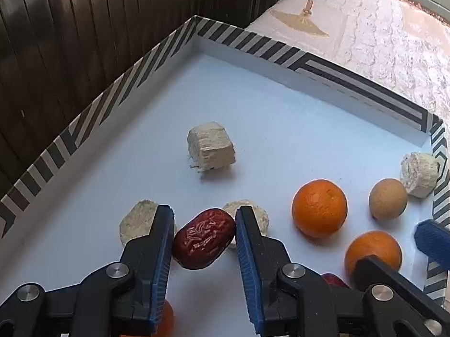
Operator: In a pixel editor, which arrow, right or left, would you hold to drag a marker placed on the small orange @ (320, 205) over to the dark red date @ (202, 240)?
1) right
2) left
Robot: 2
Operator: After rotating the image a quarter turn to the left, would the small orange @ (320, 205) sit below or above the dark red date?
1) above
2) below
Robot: 1
